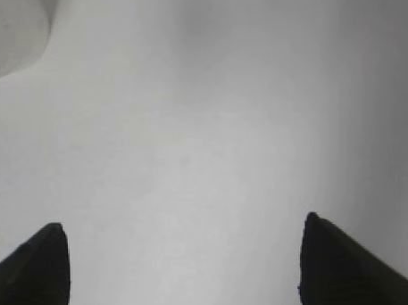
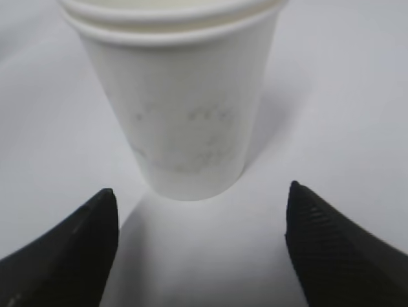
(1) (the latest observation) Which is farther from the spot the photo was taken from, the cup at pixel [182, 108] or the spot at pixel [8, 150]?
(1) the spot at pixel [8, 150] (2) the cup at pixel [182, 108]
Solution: (1)
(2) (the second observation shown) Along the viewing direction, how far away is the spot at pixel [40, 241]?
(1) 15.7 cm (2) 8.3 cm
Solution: (2)
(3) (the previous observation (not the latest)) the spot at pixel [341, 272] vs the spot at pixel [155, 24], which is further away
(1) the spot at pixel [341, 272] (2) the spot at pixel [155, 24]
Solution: (2)
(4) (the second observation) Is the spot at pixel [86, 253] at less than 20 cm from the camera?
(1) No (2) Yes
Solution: (2)
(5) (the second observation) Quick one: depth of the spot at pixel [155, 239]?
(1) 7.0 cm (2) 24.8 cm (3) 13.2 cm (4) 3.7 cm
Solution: (3)
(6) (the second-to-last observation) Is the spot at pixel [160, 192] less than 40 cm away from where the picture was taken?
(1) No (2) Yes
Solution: (2)
